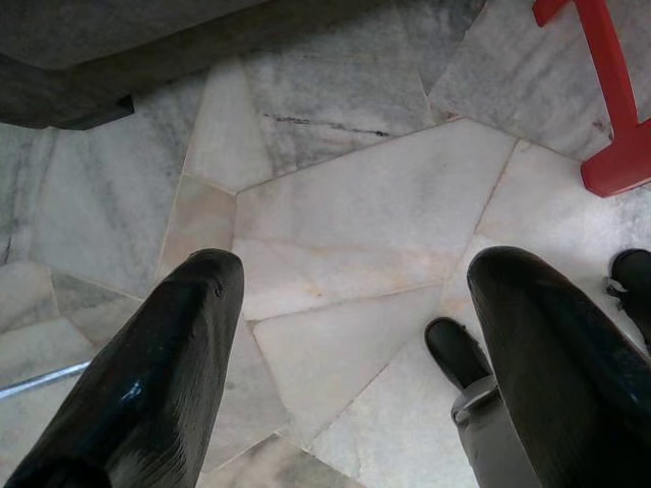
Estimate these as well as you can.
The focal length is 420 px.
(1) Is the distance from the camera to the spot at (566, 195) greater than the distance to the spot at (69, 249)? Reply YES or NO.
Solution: NO
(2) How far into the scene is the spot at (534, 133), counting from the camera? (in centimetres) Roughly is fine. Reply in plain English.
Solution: About 65 centimetres.
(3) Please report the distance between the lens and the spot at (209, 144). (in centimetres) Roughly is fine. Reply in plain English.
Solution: Its depth is about 75 centimetres.
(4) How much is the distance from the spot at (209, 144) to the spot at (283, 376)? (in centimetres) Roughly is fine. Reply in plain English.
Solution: Roughly 43 centimetres in a straight line.
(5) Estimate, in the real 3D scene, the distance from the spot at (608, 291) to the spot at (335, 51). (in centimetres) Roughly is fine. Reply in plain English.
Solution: Around 58 centimetres.
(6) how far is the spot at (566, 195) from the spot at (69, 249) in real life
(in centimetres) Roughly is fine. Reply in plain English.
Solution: About 90 centimetres apart.
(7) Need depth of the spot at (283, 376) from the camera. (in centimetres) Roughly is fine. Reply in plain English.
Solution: Around 71 centimetres.
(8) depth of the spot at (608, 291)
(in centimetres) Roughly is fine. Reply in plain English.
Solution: Depth: 63 centimetres.
